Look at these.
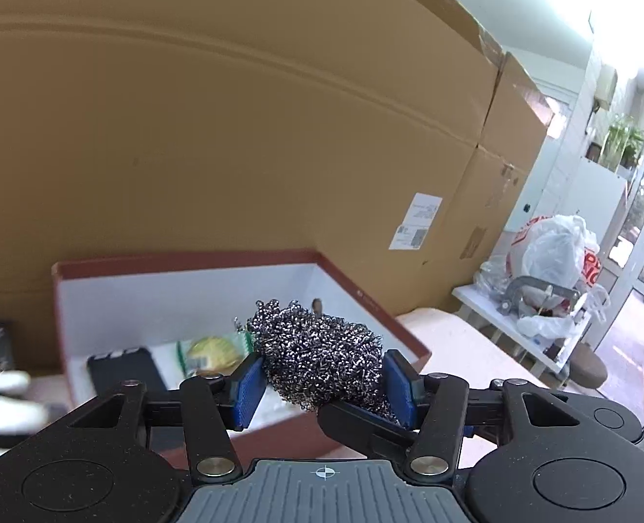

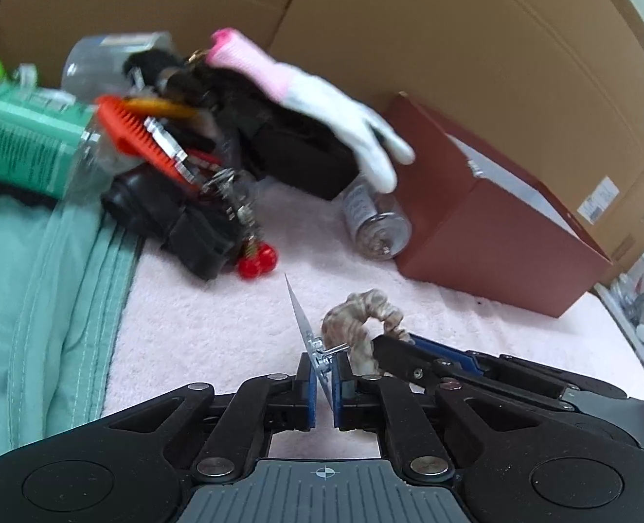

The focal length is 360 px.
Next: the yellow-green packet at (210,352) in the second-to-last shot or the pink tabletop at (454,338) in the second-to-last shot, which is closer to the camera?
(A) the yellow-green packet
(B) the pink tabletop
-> (A) the yellow-green packet
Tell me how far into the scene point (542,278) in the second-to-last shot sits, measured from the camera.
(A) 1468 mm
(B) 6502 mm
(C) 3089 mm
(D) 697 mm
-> (D) 697 mm
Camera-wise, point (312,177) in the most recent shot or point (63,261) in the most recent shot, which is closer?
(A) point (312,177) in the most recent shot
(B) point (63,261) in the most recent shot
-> (B) point (63,261) in the most recent shot
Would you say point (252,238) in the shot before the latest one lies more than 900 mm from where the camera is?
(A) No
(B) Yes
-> (A) No
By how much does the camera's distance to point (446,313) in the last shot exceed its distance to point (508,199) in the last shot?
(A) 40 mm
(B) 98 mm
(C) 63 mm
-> (A) 40 mm
